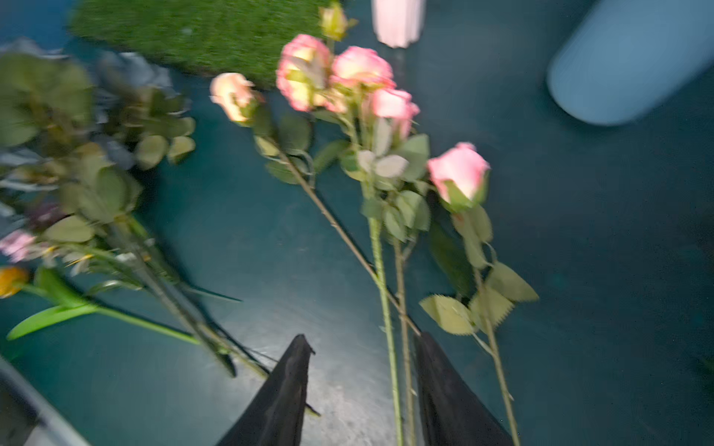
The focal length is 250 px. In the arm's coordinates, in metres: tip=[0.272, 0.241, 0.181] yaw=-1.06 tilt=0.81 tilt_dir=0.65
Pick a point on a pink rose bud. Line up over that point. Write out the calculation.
Pink rose bud: pixel (462, 166)
Where the gripper would land: (382, 323)
Offset right in the picture ≈ 0.081 m
Offset up in the picture ≈ 0.133 m
Picture right, in the arm's axes = (cos(yaw), sin(yaw)) = (cos(-1.06), sin(-1.06)) = (0.489, -0.872)
Picture up, in the arm's axes = (-sin(yaw), cos(yaw)) = (0.872, 0.489)
Move = offset right × picture right + offset up × picture up = 0.081 × (0.489, -0.872) + 0.133 × (0.872, 0.489) = (0.156, -0.006) m
Target = tip + move = (0.272, 0.241) + (0.156, -0.006) = (0.428, 0.235) m
Distance to move = √(0.156² + (-0.006)²) = 0.156 m
Lined up before the move (within 0.02 m)? 0.156 ≥ 0.02, so no
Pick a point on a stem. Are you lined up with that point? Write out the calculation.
Stem: pixel (102, 310)
Where the gripper would land: (382, 323)
Offset right in the picture ≈ -0.322 m
Offset up in the picture ≈ 0.006 m
Picture right, in the arm's axes = (cos(yaw), sin(yaw)) = (cos(-1.06), sin(-1.06)) = (0.489, -0.872)
Picture up, in the arm's axes = (-sin(yaw), cos(yaw)) = (0.872, 0.489)
Move = offset right × picture right + offset up × picture up = -0.322 × (0.489, -0.872) + 0.006 × (0.872, 0.489) = (-0.152, 0.284) m
Target = tip + move = (0.272, 0.241) + (-0.152, 0.284) = (0.120, 0.525) m
Distance to move = √((-0.152)² + 0.284²) = 0.322 m
Lined up (within 0.02 m)? 0.322 ≥ 0.02, so no
